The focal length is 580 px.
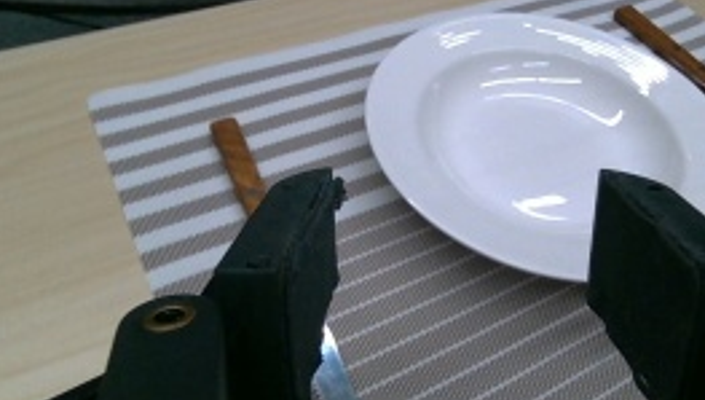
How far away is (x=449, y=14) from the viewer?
44.1 centimetres

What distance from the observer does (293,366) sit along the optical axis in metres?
0.079

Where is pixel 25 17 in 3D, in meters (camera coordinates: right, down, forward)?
(-0.789, -0.446, 1.498)

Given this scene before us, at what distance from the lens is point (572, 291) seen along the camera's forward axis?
0.285m

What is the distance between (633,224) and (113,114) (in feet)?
1.108

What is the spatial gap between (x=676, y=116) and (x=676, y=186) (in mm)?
55

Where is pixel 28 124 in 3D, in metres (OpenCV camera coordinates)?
(-0.186, -0.044, 0.357)

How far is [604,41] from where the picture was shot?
365 millimetres

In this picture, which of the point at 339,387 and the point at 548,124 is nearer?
the point at 339,387

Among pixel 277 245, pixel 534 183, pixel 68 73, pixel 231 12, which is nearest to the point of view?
pixel 277 245

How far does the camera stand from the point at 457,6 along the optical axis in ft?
1.472

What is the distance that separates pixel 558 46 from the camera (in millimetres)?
367

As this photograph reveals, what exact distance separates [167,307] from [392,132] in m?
0.245

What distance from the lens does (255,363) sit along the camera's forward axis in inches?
3.08

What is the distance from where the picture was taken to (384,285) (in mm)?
288

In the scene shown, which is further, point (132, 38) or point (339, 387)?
point (132, 38)

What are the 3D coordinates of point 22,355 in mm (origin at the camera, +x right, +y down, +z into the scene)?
(-140, 67, 267)

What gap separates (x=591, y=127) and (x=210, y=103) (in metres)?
0.237

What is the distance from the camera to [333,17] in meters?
0.433

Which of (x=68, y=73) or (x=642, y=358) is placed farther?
(x=68, y=73)

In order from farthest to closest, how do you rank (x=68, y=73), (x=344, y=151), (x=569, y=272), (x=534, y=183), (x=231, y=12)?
1. (x=231, y=12)
2. (x=68, y=73)
3. (x=344, y=151)
4. (x=534, y=183)
5. (x=569, y=272)

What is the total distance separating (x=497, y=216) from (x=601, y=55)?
150mm

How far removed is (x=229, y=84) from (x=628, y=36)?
0.298 meters
